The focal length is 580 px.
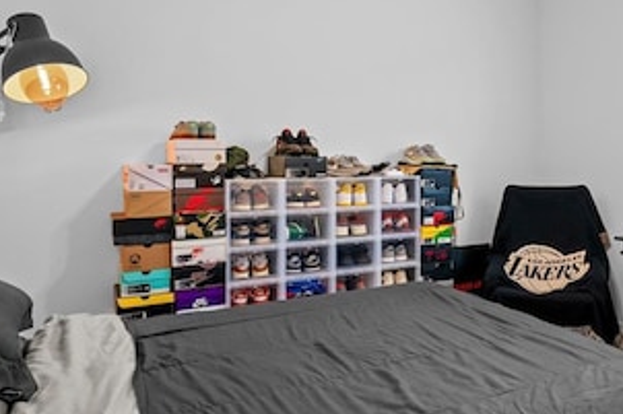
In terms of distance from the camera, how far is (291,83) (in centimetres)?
349

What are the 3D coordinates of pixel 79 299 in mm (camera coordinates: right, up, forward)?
(-1094, -429, 3226)

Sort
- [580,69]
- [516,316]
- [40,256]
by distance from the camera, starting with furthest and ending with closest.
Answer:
[580,69], [40,256], [516,316]

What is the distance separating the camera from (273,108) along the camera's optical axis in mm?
3467

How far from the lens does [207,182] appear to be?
10.1ft

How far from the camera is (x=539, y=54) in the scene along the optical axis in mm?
4114

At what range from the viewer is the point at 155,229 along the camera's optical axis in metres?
3.01

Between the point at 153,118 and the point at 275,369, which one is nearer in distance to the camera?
the point at 275,369

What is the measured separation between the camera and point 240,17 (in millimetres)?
3354

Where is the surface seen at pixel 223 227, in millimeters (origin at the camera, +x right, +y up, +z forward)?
(-408, -86, 3090)

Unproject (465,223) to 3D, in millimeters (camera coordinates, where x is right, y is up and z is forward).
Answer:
(1100, -116, 4017)

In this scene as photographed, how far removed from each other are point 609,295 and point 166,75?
2835 millimetres

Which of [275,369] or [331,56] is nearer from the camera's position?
[275,369]

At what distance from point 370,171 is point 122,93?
1381 mm

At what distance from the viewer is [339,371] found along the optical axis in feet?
5.60

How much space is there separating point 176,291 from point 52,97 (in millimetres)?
1047

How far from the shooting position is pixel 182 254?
119 inches

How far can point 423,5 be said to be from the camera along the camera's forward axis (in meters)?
3.77

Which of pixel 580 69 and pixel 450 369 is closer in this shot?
pixel 450 369

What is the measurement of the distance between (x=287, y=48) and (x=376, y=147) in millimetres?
835

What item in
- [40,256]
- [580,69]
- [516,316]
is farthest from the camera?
[580,69]

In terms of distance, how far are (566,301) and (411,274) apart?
919 millimetres

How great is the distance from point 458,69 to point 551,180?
1.11 metres
